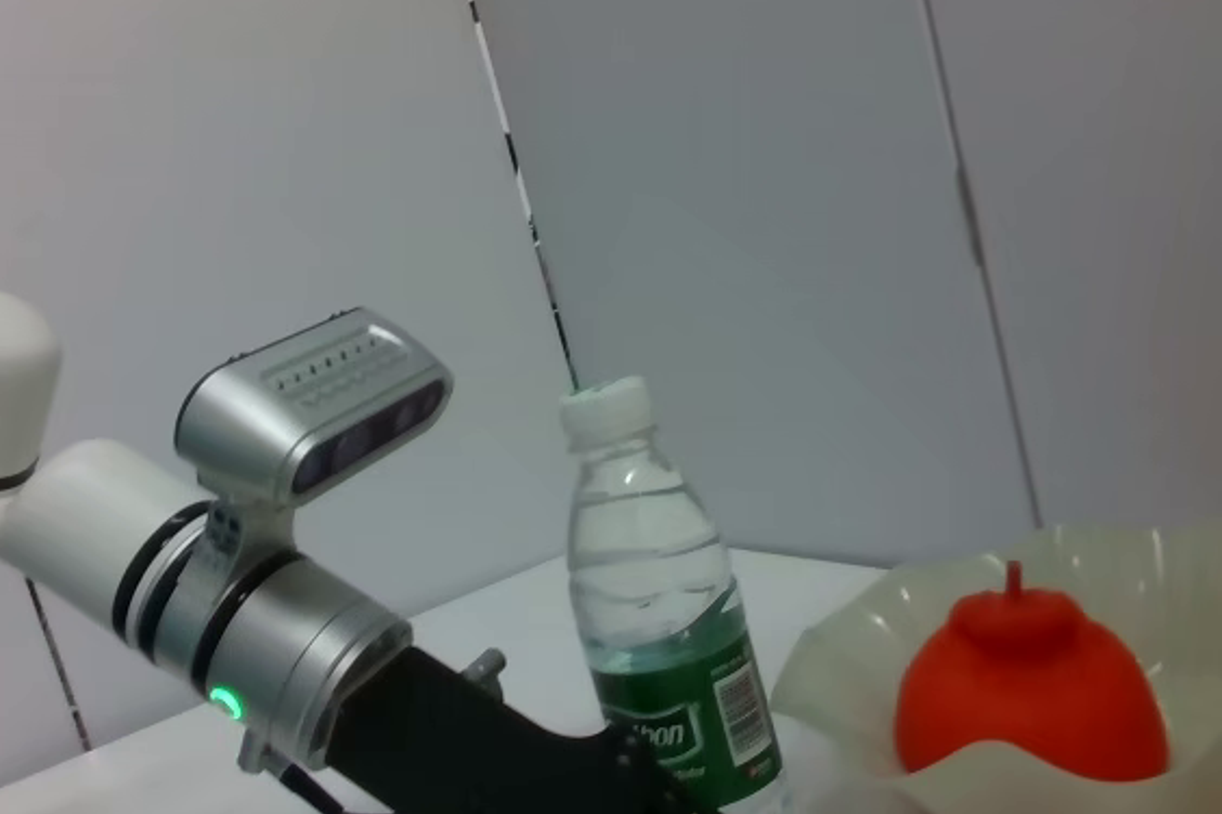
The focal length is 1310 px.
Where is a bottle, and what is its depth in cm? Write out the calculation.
Position in the image: (655, 596)
Edge pixels: (585, 650), (743, 610)
Apparent size = sqrt((743 - 585)^2 + (650 - 610)^2) = 163 px
Real size: about 5.7 cm
Distance = focal length * real size / apparent size = 1310 * 5.7 / 163 = 45.8 cm
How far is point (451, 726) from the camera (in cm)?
41.5
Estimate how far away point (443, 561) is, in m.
0.954
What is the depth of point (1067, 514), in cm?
63.3
